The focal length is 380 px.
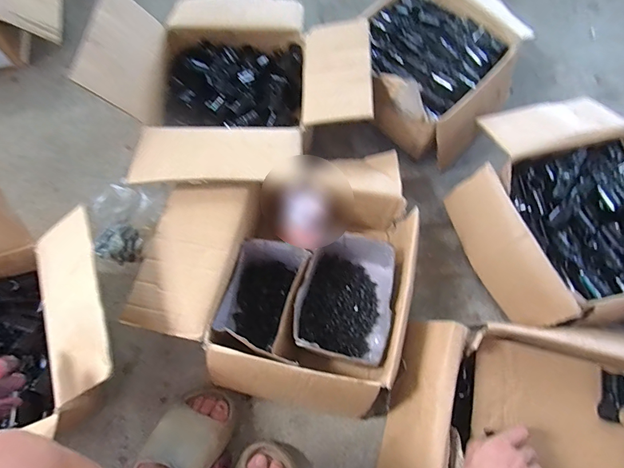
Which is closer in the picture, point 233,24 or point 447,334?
point 447,334

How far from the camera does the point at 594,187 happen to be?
739 millimetres

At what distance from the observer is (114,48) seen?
0.731 meters

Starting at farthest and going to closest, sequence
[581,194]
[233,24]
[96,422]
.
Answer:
[233,24], [581,194], [96,422]

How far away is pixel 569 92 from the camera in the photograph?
959 millimetres

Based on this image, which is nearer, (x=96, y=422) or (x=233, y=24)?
(x=96, y=422)

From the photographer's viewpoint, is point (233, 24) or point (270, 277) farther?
point (233, 24)

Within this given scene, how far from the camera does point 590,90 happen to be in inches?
39.39

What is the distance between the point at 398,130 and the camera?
2.709ft

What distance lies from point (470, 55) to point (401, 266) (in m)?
0.540

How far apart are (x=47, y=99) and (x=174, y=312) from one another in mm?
709

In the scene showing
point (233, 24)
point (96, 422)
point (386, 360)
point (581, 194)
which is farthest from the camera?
point (233, 24)

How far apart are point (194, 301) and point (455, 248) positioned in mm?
530

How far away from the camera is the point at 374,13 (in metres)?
0.892

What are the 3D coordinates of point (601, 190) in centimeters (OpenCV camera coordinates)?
(55.5, -8.3, 73.6)

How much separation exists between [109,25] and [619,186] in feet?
3.364

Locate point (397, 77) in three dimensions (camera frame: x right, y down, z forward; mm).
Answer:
(173, -316, 772)

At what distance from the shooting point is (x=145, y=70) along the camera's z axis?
0.800 metres

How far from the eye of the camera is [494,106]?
86.6cm

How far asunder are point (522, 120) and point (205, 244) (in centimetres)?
66.8

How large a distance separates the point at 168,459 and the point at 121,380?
0.630 feet

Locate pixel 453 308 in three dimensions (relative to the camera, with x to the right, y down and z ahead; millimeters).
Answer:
(277, 147, 755)

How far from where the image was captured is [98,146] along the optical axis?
88.4 cm
